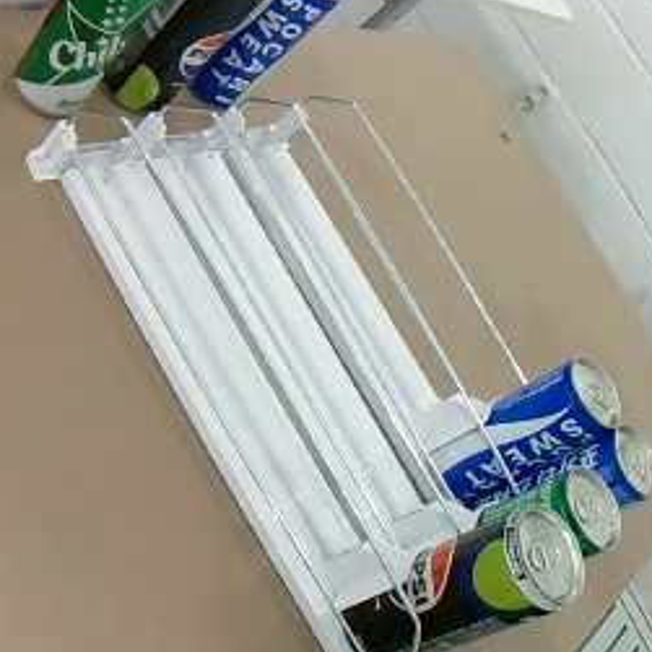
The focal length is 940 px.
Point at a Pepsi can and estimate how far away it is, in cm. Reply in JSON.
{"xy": [564, 409], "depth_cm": 57.8}
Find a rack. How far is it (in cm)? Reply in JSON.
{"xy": [323, 422], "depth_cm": 59.5}
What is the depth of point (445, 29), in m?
2.07
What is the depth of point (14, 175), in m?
0.50
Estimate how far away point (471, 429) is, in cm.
63.3
